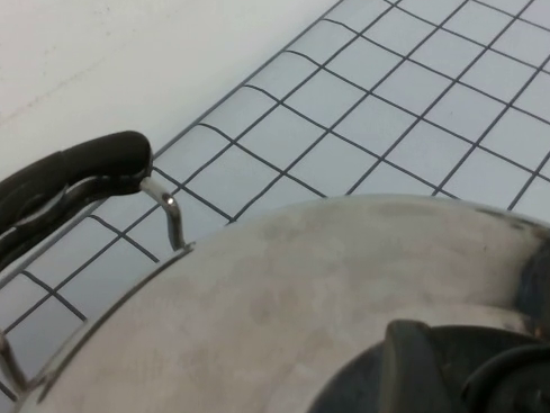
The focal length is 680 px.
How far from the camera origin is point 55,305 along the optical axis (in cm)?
39.2

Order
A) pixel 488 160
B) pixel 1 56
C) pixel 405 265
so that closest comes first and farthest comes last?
pixel 405 265, pixel 1 56, pixel 488 160

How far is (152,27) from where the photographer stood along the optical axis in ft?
1.27

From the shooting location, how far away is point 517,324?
233mm

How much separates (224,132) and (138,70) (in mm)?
106

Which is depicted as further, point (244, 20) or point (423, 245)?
point (244, 20)

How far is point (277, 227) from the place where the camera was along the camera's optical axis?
238 mm

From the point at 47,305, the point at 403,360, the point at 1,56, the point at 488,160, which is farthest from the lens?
the point at 488,160

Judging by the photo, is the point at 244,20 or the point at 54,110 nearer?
the point at 54,110

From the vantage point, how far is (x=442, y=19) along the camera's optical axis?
1.933 feet

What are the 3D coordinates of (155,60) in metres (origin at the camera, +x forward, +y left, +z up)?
(0.401, 0.071, 0.087)

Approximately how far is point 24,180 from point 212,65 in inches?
10.50

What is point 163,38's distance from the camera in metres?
0.40

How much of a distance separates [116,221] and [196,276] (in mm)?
227

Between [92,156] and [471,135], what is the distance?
346 mm

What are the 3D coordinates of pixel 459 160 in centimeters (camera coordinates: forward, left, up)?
(47.8, -12.9, 3.2)

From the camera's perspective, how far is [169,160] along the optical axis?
0.47 m

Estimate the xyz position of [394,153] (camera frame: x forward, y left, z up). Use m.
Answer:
(0.486, -0.085, 0.038)

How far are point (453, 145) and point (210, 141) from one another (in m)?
0.17

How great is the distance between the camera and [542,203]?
449mm

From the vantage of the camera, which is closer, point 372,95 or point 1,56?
point 1,56

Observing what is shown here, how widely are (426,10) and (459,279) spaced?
0.42 meters

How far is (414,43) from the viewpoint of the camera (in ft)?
1.86
